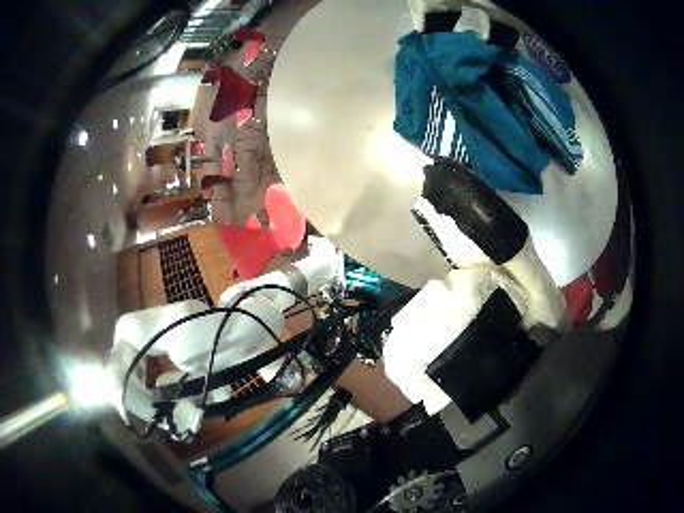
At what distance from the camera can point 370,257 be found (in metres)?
0.32

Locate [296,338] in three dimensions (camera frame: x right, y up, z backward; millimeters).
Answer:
(-84, -162, -276)

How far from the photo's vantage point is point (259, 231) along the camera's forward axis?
113.8 centimetres

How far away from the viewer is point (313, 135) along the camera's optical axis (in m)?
0.32

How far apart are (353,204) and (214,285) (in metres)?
3.47

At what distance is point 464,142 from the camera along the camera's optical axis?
14.6 cm

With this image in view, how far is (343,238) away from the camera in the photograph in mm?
352

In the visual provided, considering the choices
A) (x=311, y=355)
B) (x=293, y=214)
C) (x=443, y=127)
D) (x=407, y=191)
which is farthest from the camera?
(x=293, y=214)

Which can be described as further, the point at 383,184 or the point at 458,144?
the point at 383,184

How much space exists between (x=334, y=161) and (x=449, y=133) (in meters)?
0.22

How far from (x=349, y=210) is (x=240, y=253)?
2.935 ft

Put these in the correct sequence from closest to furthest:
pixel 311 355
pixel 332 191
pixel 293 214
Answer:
pixel 332 191
pixel 311 355
pixel 293 214

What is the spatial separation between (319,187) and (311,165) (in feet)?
0.19

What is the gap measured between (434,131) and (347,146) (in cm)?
17.0

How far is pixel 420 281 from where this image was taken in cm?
27.2

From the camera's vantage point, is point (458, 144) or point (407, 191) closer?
point (458, 144)

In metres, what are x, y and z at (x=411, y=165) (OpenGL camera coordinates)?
(0.111, 0.137, -0.226)

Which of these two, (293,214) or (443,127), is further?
(293,214)

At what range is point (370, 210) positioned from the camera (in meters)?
0.29

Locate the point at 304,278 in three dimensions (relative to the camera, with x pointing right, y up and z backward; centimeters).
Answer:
(-9.2, -6.8, -40.3)

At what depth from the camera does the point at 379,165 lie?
257mm

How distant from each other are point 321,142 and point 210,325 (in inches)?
15.53

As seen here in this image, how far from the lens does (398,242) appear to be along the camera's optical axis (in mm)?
278
